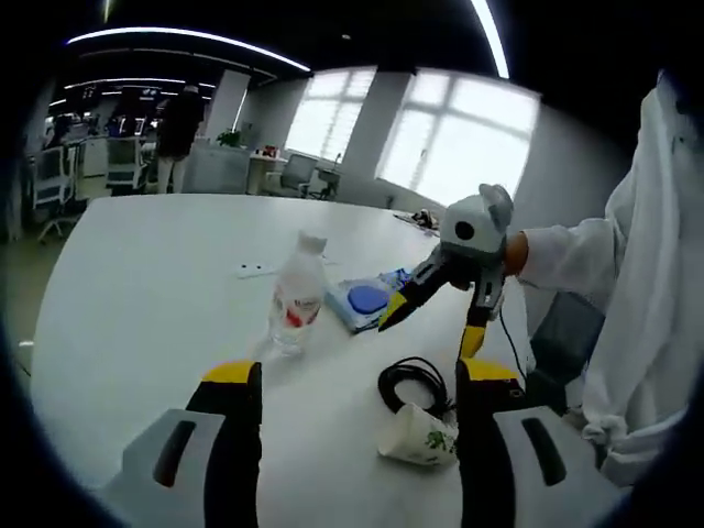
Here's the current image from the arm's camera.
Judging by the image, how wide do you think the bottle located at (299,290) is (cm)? 5.7cm
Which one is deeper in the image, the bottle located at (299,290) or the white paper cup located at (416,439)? The bottle
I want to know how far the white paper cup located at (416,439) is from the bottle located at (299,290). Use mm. 201mm
